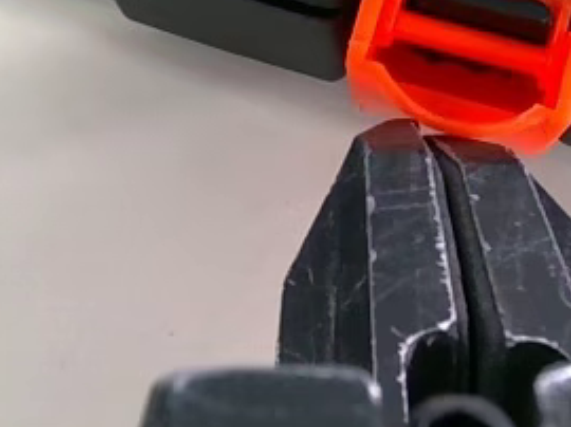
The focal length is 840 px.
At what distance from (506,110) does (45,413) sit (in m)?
0.08

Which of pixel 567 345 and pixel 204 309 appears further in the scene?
pixel 204 309

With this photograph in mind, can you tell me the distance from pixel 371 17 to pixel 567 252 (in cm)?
3.9

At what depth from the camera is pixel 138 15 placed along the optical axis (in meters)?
0.14

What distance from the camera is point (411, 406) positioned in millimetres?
63

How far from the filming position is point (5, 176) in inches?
5.34

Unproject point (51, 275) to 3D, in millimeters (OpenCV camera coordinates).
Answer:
(-34, 9, 130)

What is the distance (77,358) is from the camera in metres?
0.12

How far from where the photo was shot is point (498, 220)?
0.07 m

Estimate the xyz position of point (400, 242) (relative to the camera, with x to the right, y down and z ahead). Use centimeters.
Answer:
(1.0, 0.2, 7.1)

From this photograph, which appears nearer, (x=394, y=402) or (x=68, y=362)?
(x=394, y=402)

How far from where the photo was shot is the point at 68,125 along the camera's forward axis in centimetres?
13.8

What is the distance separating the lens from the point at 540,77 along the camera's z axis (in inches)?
3.73

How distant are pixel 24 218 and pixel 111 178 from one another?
0.046 feet

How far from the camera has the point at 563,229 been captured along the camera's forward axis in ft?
0.24

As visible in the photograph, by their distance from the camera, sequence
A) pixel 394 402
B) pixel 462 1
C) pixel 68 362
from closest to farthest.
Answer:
1. pixel 394 402
2. pixel 462 1
3. pixel 68 362

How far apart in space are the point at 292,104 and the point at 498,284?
0.07m

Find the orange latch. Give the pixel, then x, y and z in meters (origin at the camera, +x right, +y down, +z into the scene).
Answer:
[466, 43], at (0.021, -0.020, 0.096)
